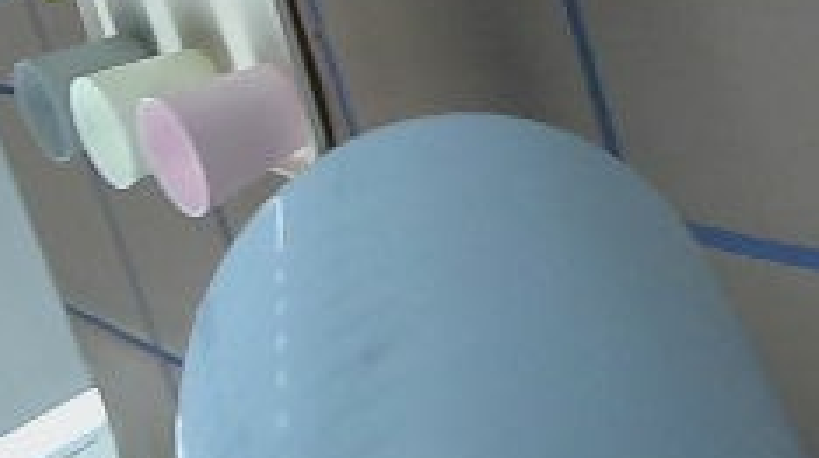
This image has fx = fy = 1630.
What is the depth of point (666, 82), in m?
0.695
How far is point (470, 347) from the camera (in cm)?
14.3
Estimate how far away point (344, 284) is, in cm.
15.9
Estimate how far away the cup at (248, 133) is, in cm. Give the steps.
True span ≈ 10.4 cm
Endpoints: (147, 165), (307, 116)
Apparent span = √((307 − 147)² + (165 − 116)²) = 167 px
Depth = focal length × true span / apparent span = 1630 × 10.4 / 167 = 101.5 cm
